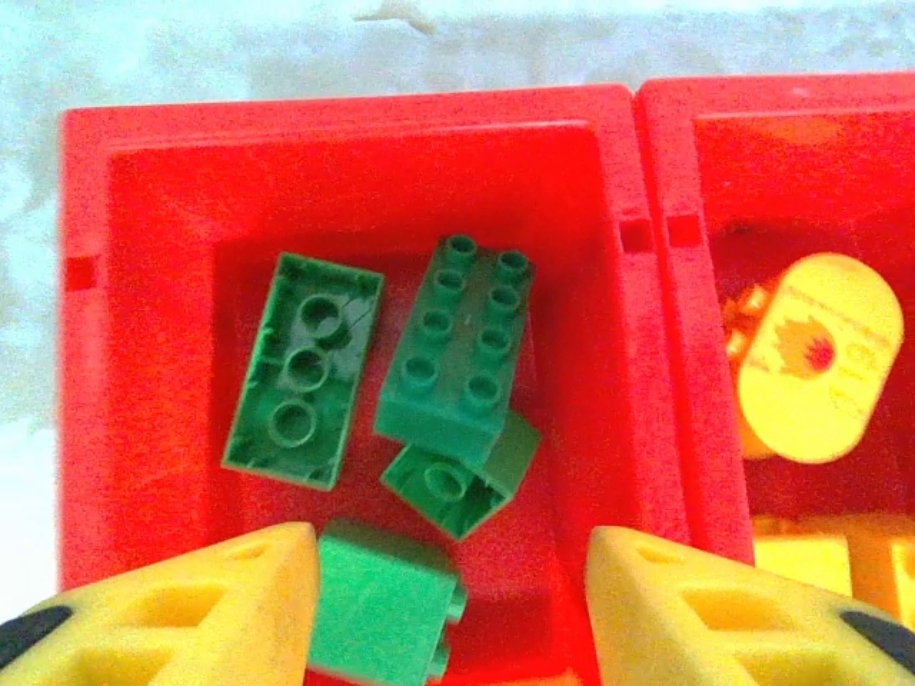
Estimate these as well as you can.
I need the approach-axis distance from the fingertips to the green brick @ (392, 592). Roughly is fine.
The green brick @ (392, 592): 3 centimeters.
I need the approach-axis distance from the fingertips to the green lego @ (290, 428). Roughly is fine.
The green lego @ (290, 428): 7 centimeters.
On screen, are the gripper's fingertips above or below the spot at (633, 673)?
The gripper's fingertips appear above the spot at (633, 673) in the shot.
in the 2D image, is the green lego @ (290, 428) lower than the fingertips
Nope.
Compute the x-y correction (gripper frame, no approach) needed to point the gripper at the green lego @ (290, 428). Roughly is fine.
To center the green lego @ (290, 428) on the tool axis, the gripper moves 5 centimeters left and 2 centimeters down.
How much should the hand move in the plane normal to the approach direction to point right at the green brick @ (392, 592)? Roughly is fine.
Move the gripper 2 centimeters left and 5 centimeters down.
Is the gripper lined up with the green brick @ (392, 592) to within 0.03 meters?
nope
